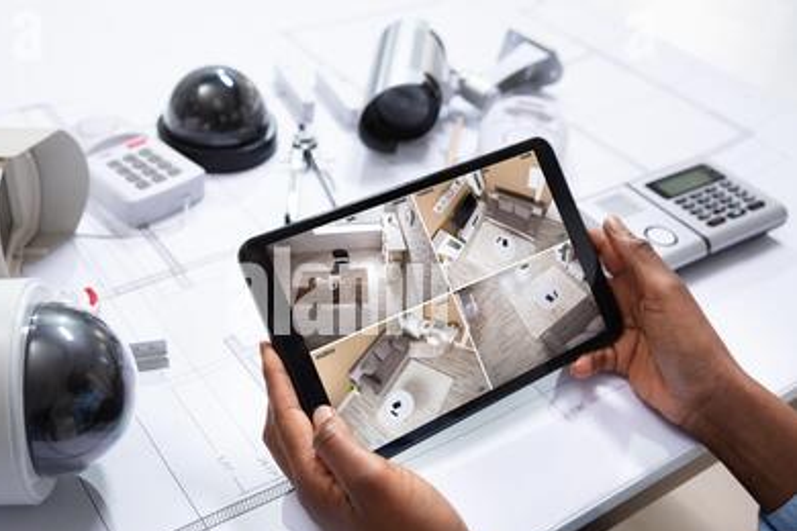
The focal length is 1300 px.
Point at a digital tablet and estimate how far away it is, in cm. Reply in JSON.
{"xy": [432, 295], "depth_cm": 89.4}
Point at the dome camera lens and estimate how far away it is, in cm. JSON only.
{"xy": [74, 389], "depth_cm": 79.1}
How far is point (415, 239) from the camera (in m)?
0.895
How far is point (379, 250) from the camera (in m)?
0.885
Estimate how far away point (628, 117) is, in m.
1.269
